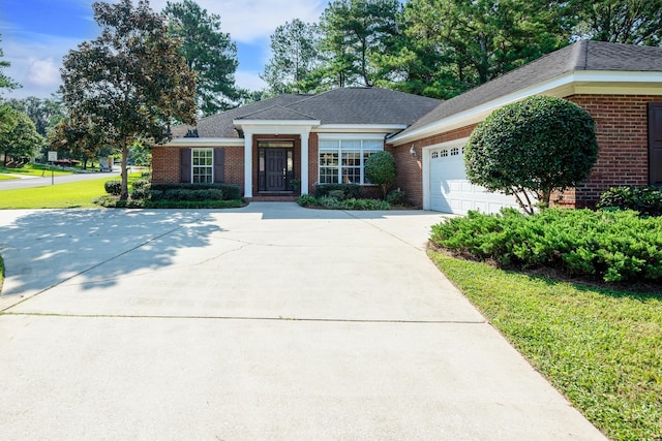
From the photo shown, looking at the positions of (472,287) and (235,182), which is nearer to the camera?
(472,287)

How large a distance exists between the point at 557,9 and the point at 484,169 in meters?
23.2

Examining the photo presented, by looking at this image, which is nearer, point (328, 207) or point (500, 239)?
point (500, 239)

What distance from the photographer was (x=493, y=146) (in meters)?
6.72

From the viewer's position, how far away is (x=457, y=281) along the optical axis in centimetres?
471

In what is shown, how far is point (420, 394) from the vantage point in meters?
2.42

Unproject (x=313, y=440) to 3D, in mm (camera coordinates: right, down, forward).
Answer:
(-89, 1150, 1975)

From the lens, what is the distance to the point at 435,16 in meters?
26.0

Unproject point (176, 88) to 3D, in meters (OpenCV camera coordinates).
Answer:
(-6.16, -5.27, 15.06)

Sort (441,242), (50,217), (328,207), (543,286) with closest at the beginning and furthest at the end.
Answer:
(543,286) < (441,242) < (50,217) < (328,207)

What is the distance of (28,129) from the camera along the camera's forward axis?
51.0 m

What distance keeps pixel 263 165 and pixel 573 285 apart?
15.6 metres

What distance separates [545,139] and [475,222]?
191 cm

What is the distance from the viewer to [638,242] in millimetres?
4148

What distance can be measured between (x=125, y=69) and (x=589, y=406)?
54.0 ft

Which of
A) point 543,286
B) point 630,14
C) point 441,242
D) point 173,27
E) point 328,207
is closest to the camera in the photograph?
point 543,286

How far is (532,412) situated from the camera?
2.25 metres

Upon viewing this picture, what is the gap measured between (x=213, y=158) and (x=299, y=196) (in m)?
4.38

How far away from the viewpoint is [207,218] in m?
10.7

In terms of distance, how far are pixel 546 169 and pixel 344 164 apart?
11085 millimetres

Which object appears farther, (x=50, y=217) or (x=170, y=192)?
(x=170, y=192)

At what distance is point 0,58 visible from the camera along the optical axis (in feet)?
63.4

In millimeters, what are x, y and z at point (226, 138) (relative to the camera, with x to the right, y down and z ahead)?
(-4727, -3679, 17031)
